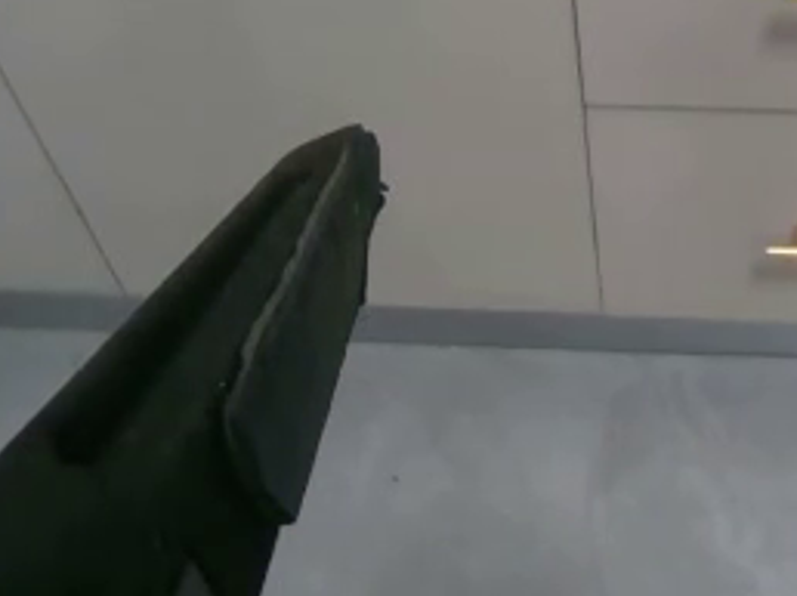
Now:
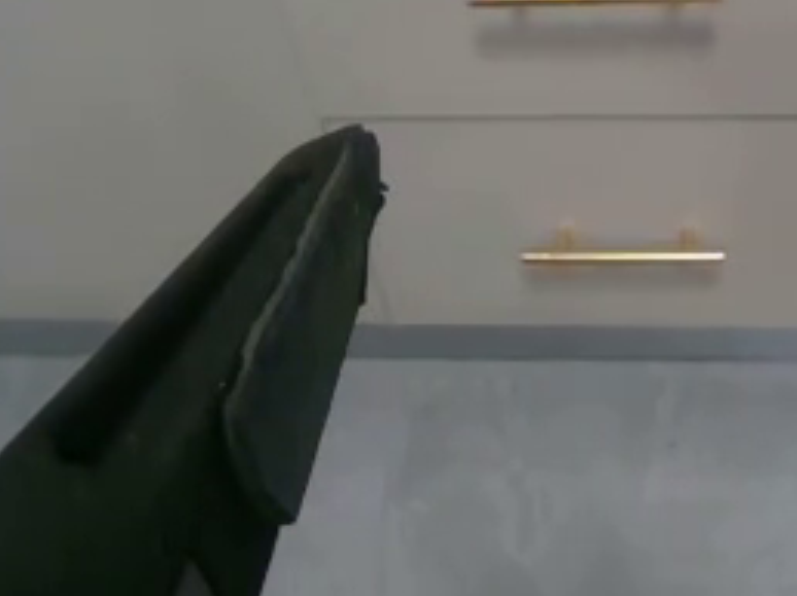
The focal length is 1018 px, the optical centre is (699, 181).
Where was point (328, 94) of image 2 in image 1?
[598, 83]
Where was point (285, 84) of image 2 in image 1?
[543, 62]
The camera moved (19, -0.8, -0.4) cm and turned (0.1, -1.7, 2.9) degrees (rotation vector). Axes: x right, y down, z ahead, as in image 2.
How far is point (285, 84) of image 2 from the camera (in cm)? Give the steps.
Match in image 1: (543, 62)
Lens distortion: small
With the camera's turn undone = (543, 62) rotated by (-0.1, 1.7, -2.9) degrees = (568, 72)
Shift in x = 568 - 285 = 283 px
Pixels from centre = 568 - 699 = -131 px
Depth = (focal length * move right - pixels from centre * move ahead) / shift = (1018 * 19 - (-131) * (-0.4)) / 283 = (19342 - 52.4) / 283 = 19289.6 / 283 = 68.2 cm
